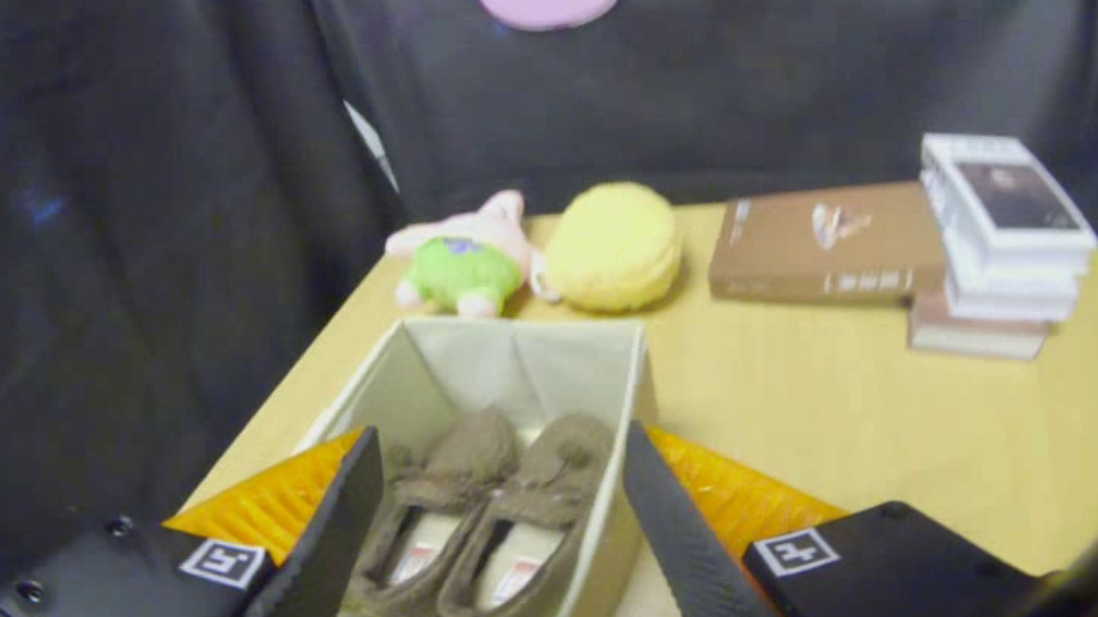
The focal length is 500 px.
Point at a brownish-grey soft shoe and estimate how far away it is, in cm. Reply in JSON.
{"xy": [473, 456], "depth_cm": 39.1}
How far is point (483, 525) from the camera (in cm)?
34.4
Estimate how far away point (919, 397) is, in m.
0.325
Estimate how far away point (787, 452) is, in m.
0.348
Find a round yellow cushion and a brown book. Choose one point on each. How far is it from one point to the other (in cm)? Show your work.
Round yellow cushion: pixel (614, 251), depth ~ 53.8 cm
Brown book: pixel (831, 243), depth ~ 47.9 cm
Difference in the image plane ~ 24.9 cm
Depth difference = 53.8 - 47.9 = 5.9 cm
Straight-line distance = sqrt(difference in the image plane**2 + depth difference**2) = sqrt(24.9**2 + 5.9**2) = 25.6 cm
